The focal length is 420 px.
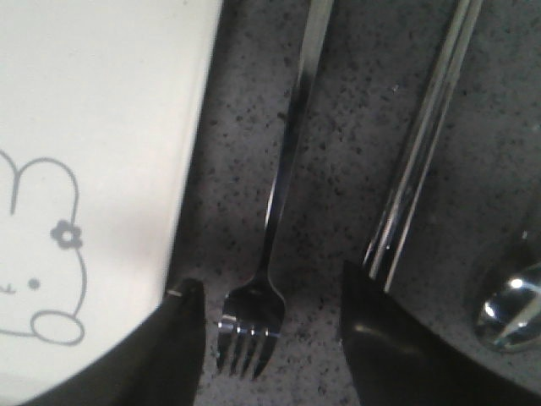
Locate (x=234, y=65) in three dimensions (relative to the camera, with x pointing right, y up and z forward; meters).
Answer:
(-0.012, 0.047, 0.155)

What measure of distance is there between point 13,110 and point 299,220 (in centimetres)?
11.4

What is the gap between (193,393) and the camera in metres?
0.106

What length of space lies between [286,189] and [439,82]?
2.78 inches

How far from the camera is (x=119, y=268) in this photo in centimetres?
16.3

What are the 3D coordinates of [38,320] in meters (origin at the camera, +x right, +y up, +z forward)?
(-0.091, -0.050, 0.166)

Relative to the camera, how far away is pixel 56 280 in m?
0.163

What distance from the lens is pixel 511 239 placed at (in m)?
0.171

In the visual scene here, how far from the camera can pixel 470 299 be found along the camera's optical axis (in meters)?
0.175

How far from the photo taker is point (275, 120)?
15.9 cm

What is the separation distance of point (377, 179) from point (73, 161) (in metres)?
0.116

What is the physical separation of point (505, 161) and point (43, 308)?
7.52 inches

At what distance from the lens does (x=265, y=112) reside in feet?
0.519

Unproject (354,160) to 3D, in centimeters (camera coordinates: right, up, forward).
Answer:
(3.4, 1.3, 16.3)

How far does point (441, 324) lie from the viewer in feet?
0.578

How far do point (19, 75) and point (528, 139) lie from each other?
0.193 m

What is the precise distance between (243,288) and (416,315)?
7.4cm

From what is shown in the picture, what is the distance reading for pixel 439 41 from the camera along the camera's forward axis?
0.516 ft
